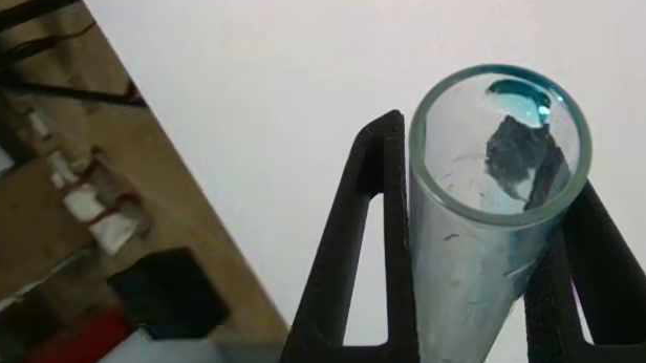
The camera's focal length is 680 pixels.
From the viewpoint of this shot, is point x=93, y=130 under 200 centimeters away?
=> No.
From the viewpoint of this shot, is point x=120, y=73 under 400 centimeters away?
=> Yes.
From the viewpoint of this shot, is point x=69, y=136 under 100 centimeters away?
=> No.
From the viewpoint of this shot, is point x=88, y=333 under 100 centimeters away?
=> No.
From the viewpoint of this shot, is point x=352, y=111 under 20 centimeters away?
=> No.
